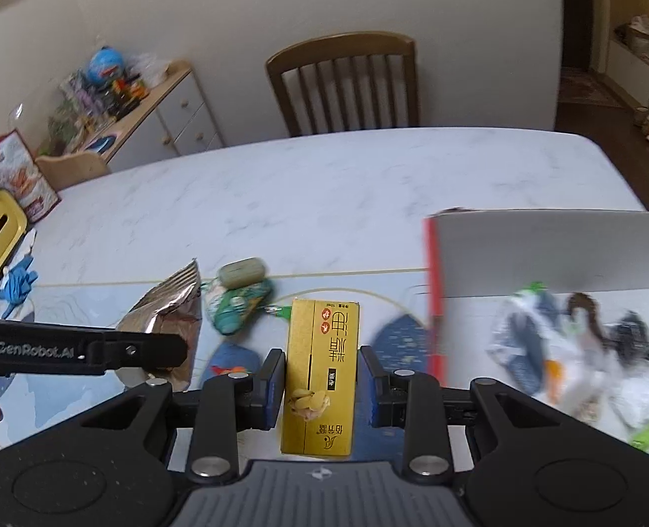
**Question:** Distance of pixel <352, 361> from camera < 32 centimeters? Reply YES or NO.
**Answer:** YES

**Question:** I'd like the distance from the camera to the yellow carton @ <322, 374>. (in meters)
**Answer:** 0.137

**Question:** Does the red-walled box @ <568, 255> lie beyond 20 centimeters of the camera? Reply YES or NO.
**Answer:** YES

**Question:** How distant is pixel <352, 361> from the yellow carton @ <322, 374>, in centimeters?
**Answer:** 1.3

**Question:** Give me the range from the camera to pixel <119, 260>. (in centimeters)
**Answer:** 50.6

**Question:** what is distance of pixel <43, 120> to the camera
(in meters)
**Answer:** 0.763

